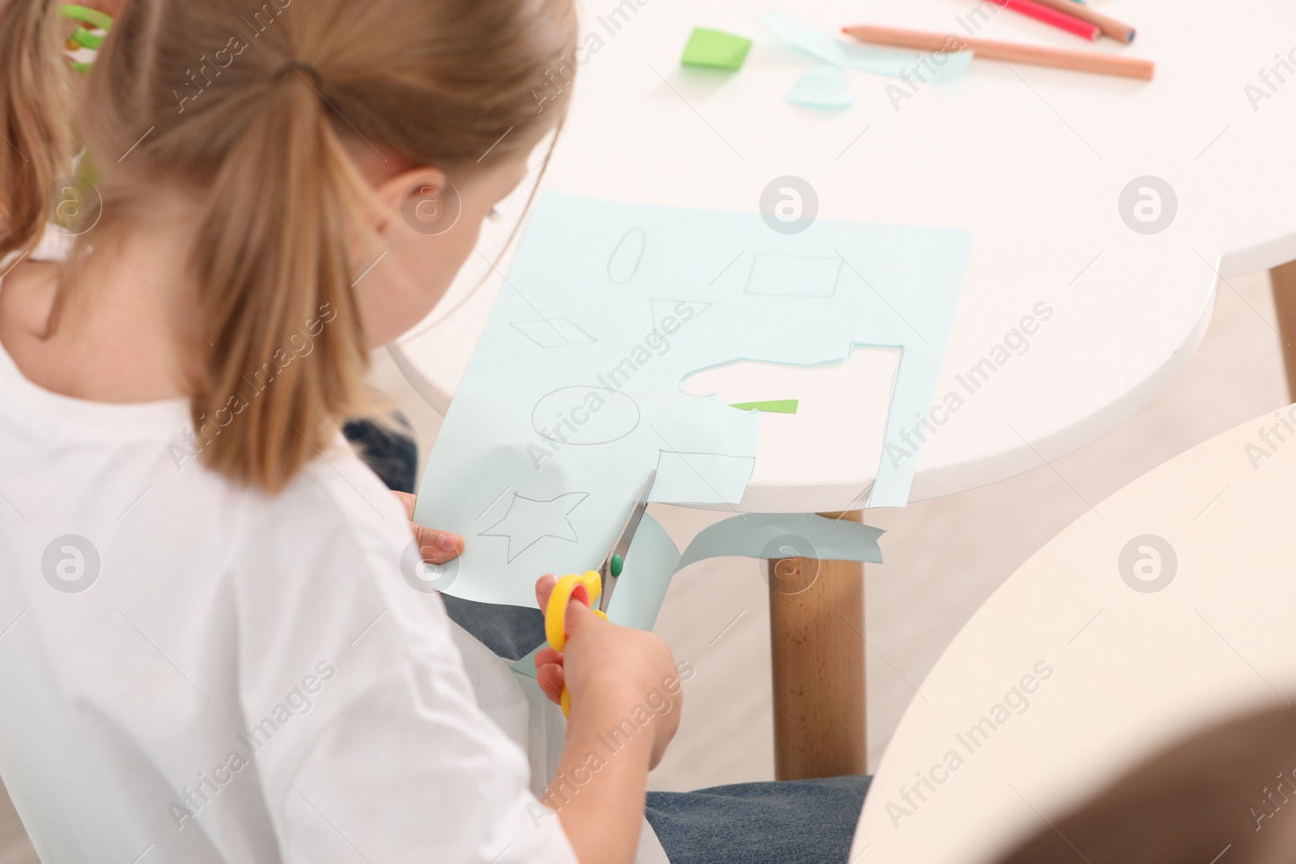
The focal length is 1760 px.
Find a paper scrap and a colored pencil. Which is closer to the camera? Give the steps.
Paper scrap: pixel (636, 358), depth ≈ 82.5 cm
Colored pencil: pixel (1005, 52), depth ≈ 93.8 cm
Depths: 82.5 < 93.8
Closer to the camera: paper scrap
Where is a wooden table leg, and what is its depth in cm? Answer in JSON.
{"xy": [818, 665], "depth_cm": 87.9}
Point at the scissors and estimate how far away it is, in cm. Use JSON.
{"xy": [592, 583], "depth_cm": 76.1}
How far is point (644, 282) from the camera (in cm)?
86.1
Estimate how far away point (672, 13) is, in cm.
98.7
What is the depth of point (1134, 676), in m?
0.67
